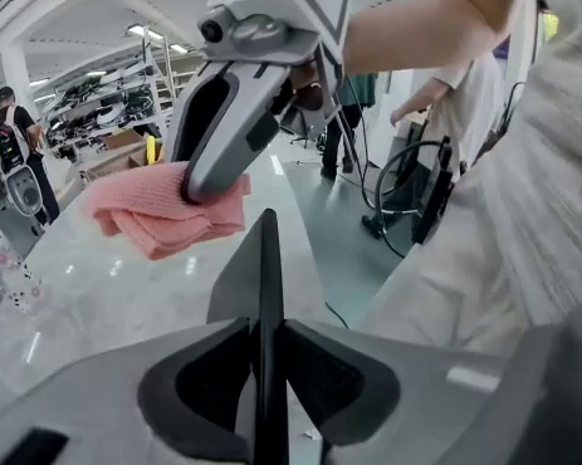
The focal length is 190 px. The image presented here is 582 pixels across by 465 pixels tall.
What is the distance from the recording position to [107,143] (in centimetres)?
187.6

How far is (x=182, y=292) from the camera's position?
23.6 cm

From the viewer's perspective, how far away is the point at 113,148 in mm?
1966

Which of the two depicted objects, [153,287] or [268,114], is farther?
[153,287]

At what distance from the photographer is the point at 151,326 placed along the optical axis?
192 millimetres

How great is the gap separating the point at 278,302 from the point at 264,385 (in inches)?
1.92

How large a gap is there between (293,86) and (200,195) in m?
0.104

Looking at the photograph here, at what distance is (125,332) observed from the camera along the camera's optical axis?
0.578 ft

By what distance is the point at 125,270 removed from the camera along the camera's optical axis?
0.791 ft

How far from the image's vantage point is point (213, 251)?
0.974 ft

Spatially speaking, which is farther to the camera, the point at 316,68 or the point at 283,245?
the point at 283,245

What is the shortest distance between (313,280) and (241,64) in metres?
0.263

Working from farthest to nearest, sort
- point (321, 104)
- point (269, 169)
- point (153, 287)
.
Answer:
point (269, 169)
point (153, 287)
point (321, 104)

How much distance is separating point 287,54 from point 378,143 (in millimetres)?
3105

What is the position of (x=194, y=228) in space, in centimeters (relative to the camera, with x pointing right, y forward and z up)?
(-5.8, 10.5, 0.2)

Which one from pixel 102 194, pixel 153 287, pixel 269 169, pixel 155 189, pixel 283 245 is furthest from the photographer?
pixel 269 169

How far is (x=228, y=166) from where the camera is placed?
108 mm

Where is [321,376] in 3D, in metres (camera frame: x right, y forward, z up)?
(0.014, 0.070, -0.061)

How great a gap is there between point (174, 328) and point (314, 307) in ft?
0.603

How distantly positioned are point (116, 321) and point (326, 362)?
283 millimetres

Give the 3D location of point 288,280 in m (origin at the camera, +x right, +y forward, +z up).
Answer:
(-0.003, 0.271, -0.070)

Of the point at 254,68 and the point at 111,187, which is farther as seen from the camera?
the point at 254,68

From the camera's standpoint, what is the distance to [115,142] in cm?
191.9
